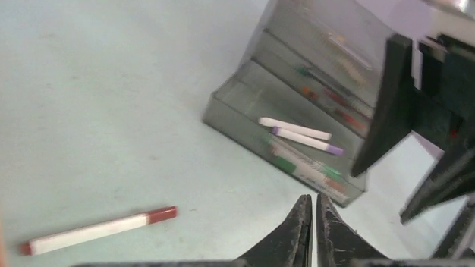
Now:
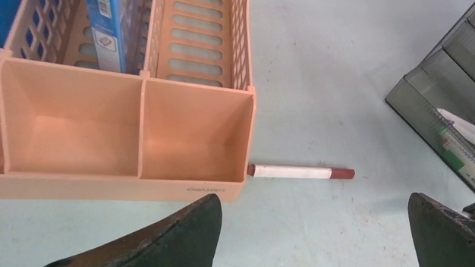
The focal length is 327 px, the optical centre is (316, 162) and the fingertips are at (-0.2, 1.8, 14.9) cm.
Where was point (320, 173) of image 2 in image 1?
[133, 222]
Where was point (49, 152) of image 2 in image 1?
out of view
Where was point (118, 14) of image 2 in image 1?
out of view
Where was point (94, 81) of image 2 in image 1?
out of view
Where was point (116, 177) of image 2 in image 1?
out of view
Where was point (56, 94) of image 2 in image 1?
out of view
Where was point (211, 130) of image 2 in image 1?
out of view
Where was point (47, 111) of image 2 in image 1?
out of view
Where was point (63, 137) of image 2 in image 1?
out of view
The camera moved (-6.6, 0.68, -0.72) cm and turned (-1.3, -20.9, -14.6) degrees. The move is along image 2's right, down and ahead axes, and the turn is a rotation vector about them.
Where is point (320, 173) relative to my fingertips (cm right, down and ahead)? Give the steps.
Match in image 1: (133, 222)
Lens distortion: small
Without the rotation = (133, 222) rotated by (1.3, 20.9, 14.6) degrees = (260, 179)
Disparity in x = 260 - 320 = -60 px
Pixels from centre = 260 - 316 = -56 px
Depth = (focal length × move right - pixels from centre × move ahead) / disparity = (327 × (-6.6) - (-56) × (-0.72)) / (-60) = (-2158.2 - 40.32) / (-60) = -2198.52 / (-60) = 36.6 cm
Right of the camera = (x - centre x) × depth / focal length = (320 - 316) × 36.6 / 327 = 0.4 cm
Down from the camera = (y - centre y) × depth / focal length = (173 - 162) × 36.6 / 327 = 1.2 cm
From the fingertips = (right, down, depth) - fingertips = (0.4, 1.2, 36.6) - (-0.2, 1.8, 14.9) = (0.6, -0.6, 21.7) cm
Would the fingertips close on that exact spot? no
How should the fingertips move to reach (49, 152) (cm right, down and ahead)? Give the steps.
Match in image 1: out of view, so can't triangulate
Depth by eye ≈ 25.1 cm
Right of the camera ≈ -20.8 cm
Down from the camera ≈ -0.8 cm
From the fingertips = (right, down, depth) - fingertips = (-20.8, -0.8, 25.1) - (-0.2, 1.8, 14.9) = (-20.6, -2.6, 10.2) cm
Would the fingertips close on that exact spot? no
